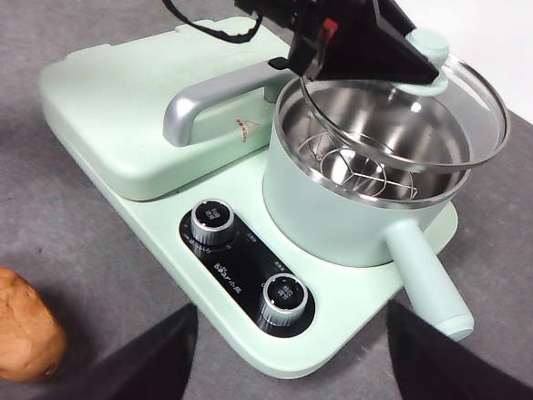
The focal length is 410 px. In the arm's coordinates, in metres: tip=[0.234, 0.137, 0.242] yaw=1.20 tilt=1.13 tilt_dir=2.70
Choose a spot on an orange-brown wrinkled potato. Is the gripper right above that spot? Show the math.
Orange-brown wrinkled potato: pixel (30, 337)
Going straight down, the gripper lands: below the image
Offset right in the image ≈ -0.145 m
Offset up in the image ≈ 0.063 m
Image right, in the arm's axes = (cos(yaw), sin(yaw)) = (cos(1.20), sin(1.20)) = (0.362, 0.932)
Image up, in the arm's axes = (-sin(yaw), cos(yaw)) = (-0.932, 0.362)
Move = offset right × image right + offset up × image up = -0.145 × (0.362, 0.932) + 0.063 × (-0.932, 0.362) = (-0.111, -0.112) m
Target = tip + move = (0.234, 0.137) + (-0.111, -0.112) = (0.123, 0.025) m
Distance to move = √((-0.111)² + (-0.112)²) = 0.158 m
Lined up (within 0.02 m)? 0.158 ≥ 0.02, so no
